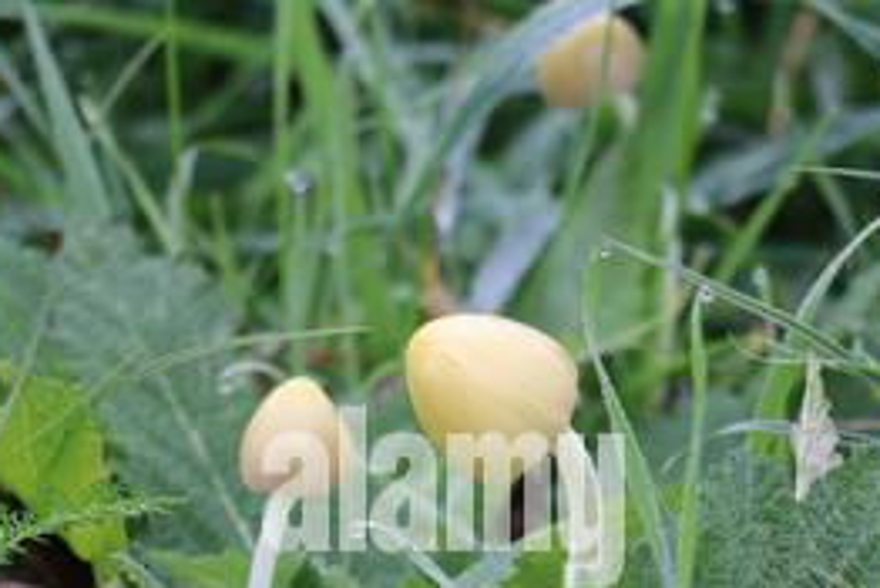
sensor-to-green leaf @ <827, 559> distance: 416 millimeters
the mushroom stem @ <263, 579> to the yellow mushroom in background @ <508, 411> dist: 40 millimeters
straight-line distance the serrated green leaf @ <129, 367> to the drooping mushroom @ <287, 478>: 61 millimeters
the yellow mushroom in background @ <508, 411> z-depth: 420 millimeters
3D distance between the green leaf @ <827, 559> and the spot at pixel <310, 431>: 72 millimeters
camera range to the serrated green leaf @ <129, 367>: 495 millimeters
